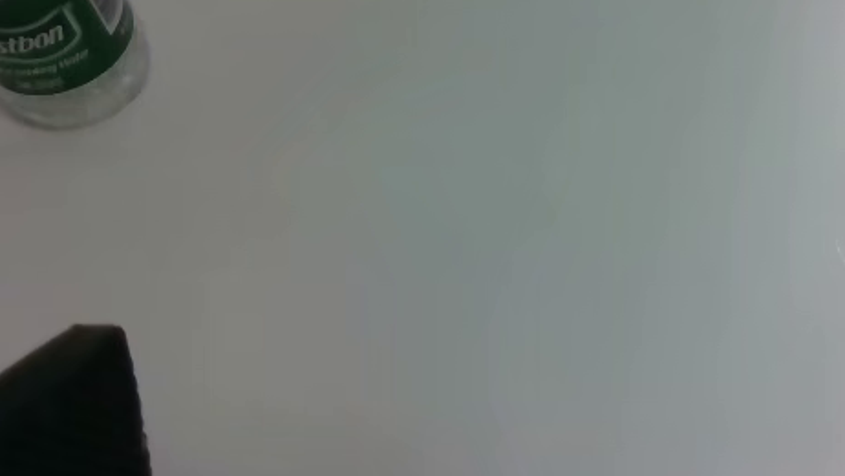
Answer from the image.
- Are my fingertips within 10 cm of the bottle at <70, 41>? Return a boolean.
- False
